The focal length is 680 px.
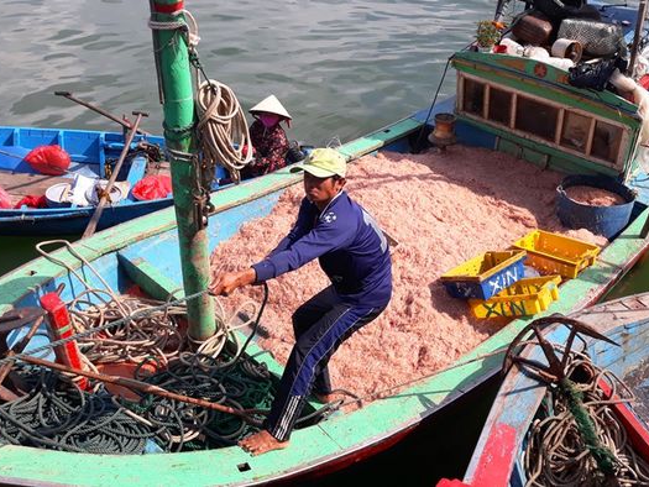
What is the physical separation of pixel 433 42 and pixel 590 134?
855 cm

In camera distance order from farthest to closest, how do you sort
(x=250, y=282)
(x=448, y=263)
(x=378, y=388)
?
(x=448, y=263), (x=378, y=388), (x=250, y=282)

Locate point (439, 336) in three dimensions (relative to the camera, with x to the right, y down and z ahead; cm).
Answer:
(83, 67, 489)

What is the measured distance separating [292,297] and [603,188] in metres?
3.22

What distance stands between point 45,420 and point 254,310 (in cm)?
166

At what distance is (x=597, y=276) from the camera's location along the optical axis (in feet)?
17.5

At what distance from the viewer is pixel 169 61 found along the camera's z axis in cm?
369

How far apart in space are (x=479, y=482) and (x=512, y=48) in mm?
4960

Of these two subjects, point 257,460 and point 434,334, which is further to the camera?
point 434,334

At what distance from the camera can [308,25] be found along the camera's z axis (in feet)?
49.5

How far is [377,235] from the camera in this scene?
13.2 ft

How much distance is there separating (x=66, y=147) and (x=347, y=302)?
20.0 feet

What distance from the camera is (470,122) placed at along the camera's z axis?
7.47 meters

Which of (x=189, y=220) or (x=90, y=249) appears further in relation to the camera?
(x=90, y=249)

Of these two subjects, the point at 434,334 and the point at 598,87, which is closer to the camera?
the point at 434,334

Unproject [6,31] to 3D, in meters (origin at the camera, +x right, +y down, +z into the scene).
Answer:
(-6.47, -4.32, 14.01)

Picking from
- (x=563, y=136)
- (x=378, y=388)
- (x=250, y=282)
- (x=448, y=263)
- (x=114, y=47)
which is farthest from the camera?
(x=114, y=47)

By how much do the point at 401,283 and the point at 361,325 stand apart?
1.24m

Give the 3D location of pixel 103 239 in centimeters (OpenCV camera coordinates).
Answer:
(-176, -3, 544)

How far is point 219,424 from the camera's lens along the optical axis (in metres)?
4.30

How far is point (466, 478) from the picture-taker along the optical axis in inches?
136

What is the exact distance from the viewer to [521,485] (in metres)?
3.58

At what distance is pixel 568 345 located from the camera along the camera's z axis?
155 inches
